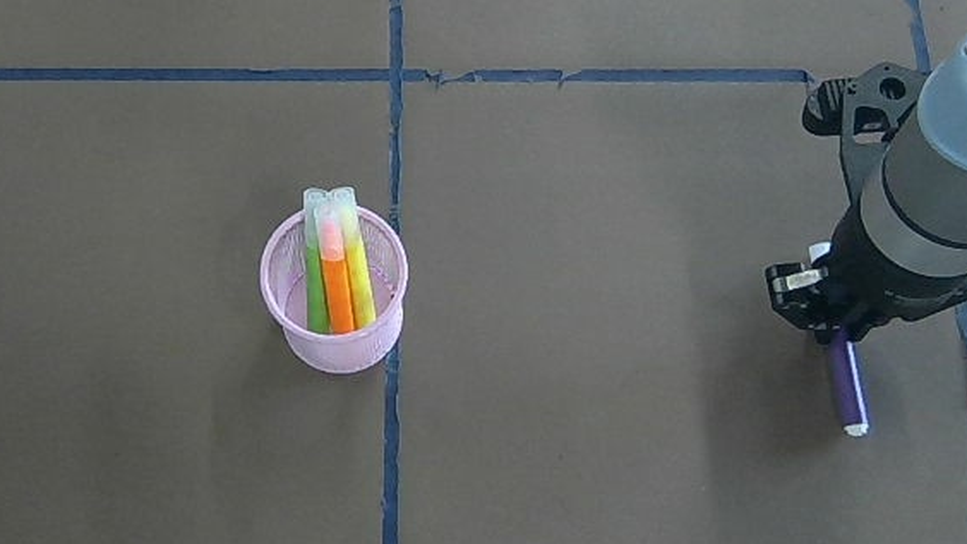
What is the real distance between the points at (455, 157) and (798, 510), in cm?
33.7
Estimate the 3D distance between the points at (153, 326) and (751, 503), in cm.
42.0
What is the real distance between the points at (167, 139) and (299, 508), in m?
0.286
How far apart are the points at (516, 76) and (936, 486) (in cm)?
40.5
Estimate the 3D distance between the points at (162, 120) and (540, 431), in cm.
35.7
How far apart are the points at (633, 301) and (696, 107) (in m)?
0.161
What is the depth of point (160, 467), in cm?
79.4
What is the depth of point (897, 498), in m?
0.792
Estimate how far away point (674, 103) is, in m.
0.892
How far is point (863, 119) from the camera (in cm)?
69.1
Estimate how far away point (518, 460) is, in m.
0.796
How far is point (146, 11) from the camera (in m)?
0.917
